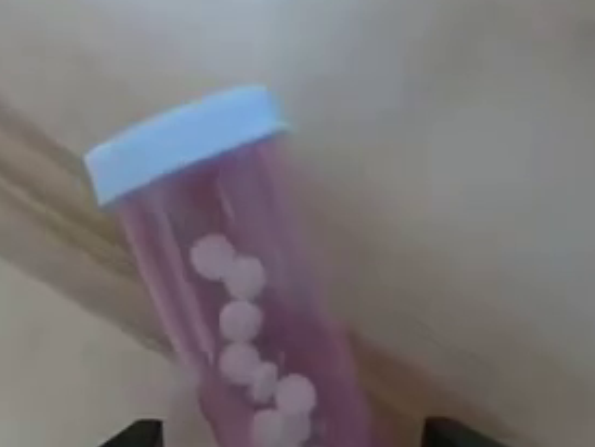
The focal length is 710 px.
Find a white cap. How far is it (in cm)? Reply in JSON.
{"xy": [231, 118], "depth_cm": 9.1}
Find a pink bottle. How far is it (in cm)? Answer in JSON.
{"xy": [187, 170], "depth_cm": 9.3}
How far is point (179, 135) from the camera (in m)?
0.090
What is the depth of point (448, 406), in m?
0.113
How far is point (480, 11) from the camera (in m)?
0.104
